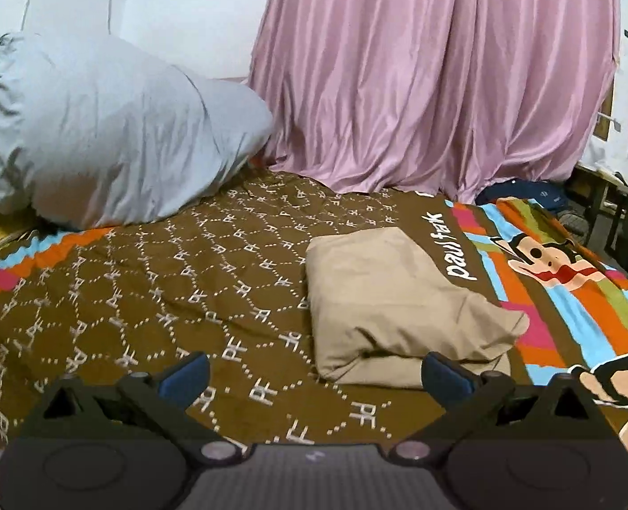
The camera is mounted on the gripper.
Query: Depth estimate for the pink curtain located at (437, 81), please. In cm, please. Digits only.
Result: 117.1
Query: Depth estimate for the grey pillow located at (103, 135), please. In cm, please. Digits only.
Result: 55.5
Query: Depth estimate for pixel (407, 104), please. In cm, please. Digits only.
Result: 116.4
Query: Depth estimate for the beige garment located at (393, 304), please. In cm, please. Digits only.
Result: 38.4
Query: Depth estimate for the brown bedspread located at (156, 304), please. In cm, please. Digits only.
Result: 43.1
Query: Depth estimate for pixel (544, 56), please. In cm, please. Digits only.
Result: 107.2
